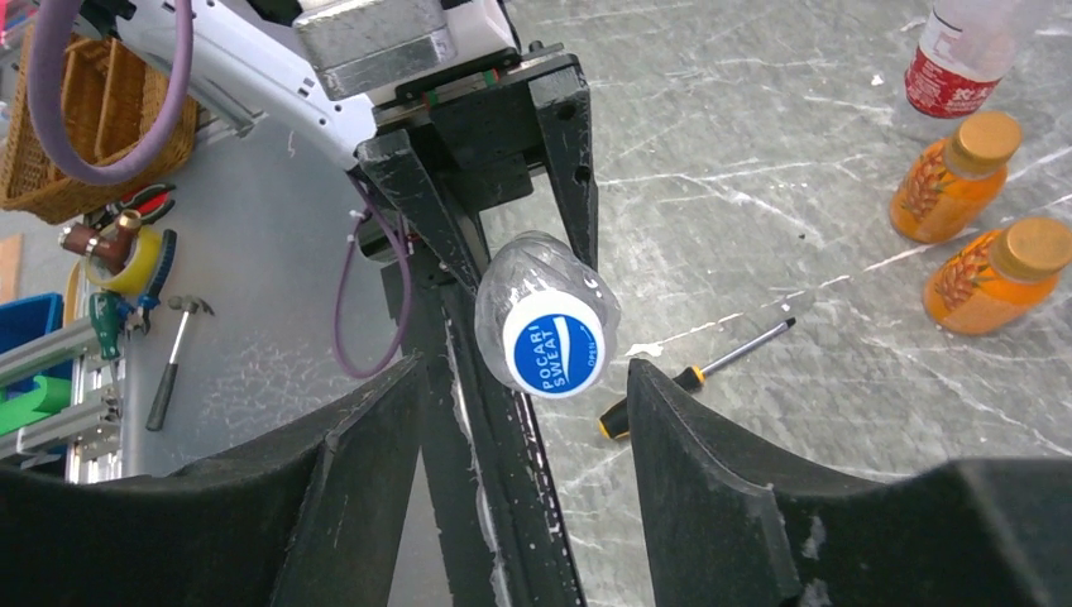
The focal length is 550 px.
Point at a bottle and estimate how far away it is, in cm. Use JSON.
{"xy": [995, 281], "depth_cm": 38.3}
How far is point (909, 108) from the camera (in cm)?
49.3
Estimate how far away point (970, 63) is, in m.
0.422
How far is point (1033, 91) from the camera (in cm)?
50.5
